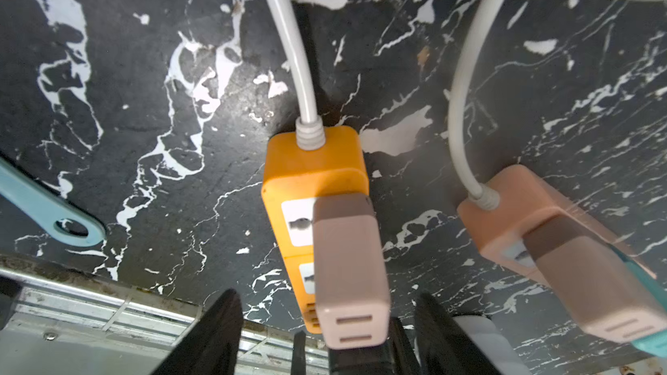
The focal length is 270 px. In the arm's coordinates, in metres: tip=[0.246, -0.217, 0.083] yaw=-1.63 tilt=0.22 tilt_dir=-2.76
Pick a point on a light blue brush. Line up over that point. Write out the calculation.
Light blue brush: at (12, 178)
Spot straight below the gripper: (331, 308)
Offset right in the image ≈ -0.158 m
Offset up in the image ≈ 0.003 m
Image right, in the arm's axes = (cos(yaw), sin(yaw)) = (cos(-1.63), sin(-1.63)) = (-0.059, -0.998)
Image up, in the arm's axes = (-sin(yaw), cos(yaw)) = (0.998, -0.059)
Move = offset right × image right + offset up × image up = -0.158 × (-0.059, -0.998) + 0.003 × (0.998, -0.059) = (0.012, 0.158) m
New position = tip + move = (0.246, -0.217) + (0.012, 0.158) = (0.258, -0.059) m
Length of the move = √(0.012² + 0.158²) = 0.158 m
Lined up already (within 0.02 m)? 0.158 ≥ 0.02, so no
